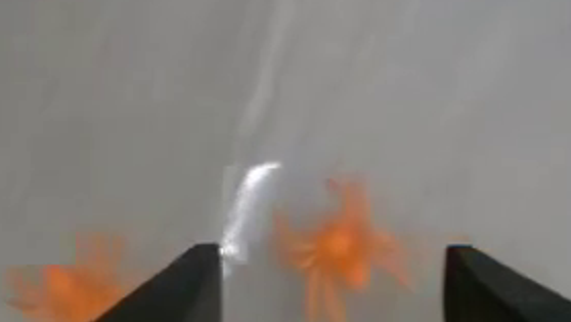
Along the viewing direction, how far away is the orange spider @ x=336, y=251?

15.5 cm

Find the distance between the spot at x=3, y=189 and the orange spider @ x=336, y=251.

8.1 cm

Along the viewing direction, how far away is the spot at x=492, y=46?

16.3 cm

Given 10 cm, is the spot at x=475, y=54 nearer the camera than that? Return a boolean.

false

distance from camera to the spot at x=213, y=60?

16.5 cm

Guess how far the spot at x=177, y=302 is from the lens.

8.3 cm

